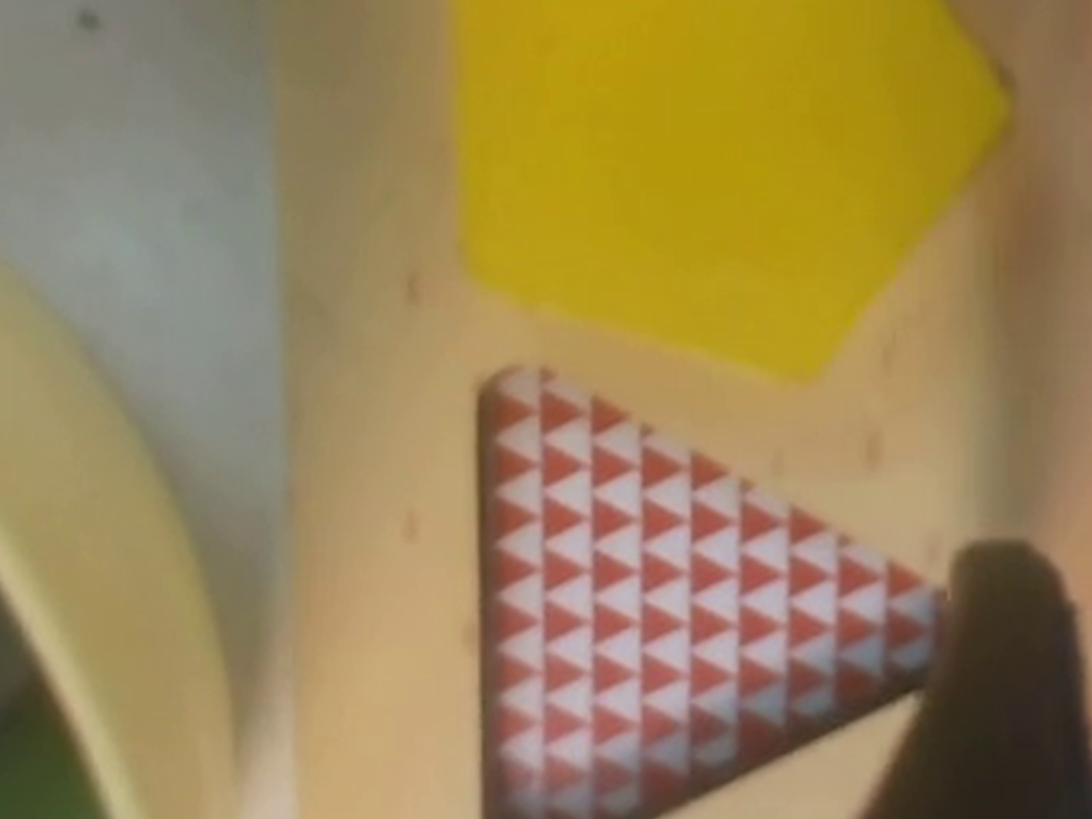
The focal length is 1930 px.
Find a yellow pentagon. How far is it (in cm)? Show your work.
Position in the image: (727, 101)
Edges: (462, 201), (962, 34)
Size in the image = √((962 - 462)² + (201 - 34)²) = 527 px
Physical size ≈ 3.3 cm
Distance from the camera = focal length × physical size / size in the image = 1930 × 3.3 / 527 = 12.1 cm
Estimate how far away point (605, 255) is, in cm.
12.1
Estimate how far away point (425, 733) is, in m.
0.135
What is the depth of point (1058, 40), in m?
0.125
